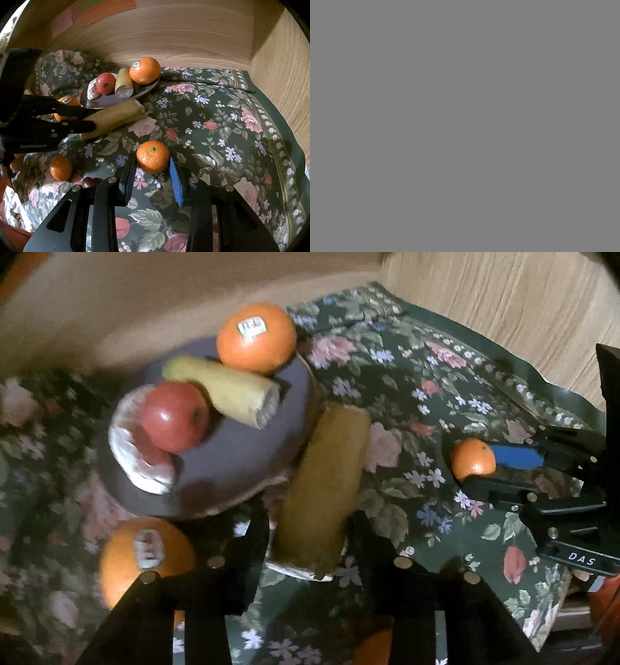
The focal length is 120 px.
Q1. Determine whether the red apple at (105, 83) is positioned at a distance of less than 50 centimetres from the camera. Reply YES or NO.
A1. YES

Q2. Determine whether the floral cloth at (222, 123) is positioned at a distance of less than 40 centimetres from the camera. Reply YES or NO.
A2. YES

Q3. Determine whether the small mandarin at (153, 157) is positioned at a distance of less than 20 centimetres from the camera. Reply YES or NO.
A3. YES

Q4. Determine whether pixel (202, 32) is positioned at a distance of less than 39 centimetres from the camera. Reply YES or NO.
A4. YES

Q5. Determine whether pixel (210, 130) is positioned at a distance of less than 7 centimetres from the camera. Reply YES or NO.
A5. NO

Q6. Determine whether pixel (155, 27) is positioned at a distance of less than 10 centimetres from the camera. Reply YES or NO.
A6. NO

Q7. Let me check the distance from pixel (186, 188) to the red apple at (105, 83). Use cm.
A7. About 24 centimetres apart.

